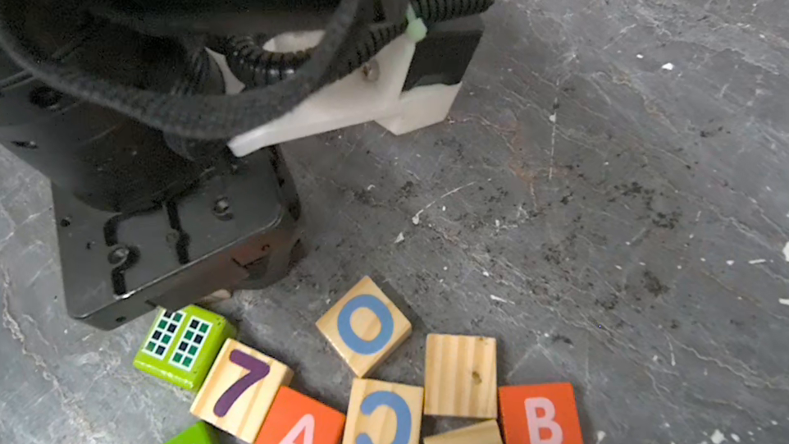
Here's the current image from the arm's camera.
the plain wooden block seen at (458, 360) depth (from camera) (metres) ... 0.229
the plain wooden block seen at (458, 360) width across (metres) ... 0.029
